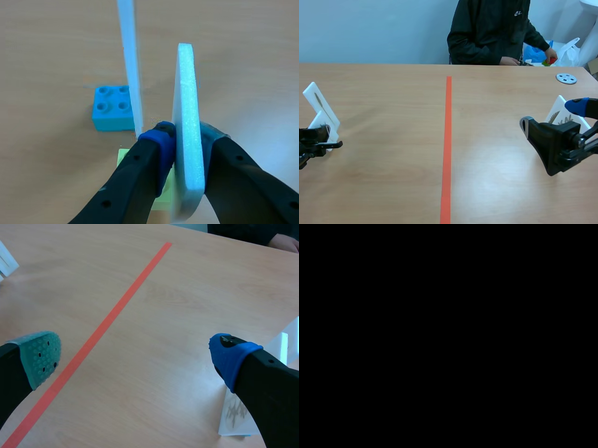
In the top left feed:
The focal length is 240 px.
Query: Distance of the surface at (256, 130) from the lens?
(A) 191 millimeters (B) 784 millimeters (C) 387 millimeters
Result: (A)
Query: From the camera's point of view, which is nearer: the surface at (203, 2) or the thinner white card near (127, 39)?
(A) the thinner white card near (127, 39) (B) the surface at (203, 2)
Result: (A)
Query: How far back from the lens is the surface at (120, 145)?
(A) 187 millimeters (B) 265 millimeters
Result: (A)
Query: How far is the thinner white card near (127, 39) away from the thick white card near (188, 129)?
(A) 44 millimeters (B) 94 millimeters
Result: (A)
